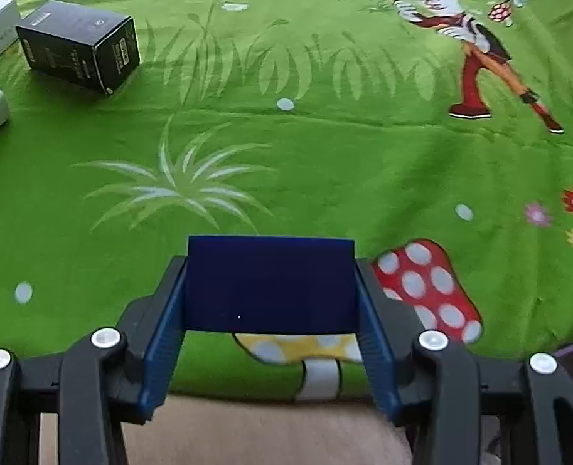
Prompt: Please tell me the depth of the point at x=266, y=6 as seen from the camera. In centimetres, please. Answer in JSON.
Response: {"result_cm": 27.7}

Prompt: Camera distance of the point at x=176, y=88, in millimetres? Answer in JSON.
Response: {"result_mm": 218}

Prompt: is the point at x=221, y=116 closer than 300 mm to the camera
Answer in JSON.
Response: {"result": true}

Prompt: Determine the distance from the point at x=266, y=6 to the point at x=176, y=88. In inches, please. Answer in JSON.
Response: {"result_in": 4.9}

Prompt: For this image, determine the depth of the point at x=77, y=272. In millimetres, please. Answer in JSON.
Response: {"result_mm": 158}

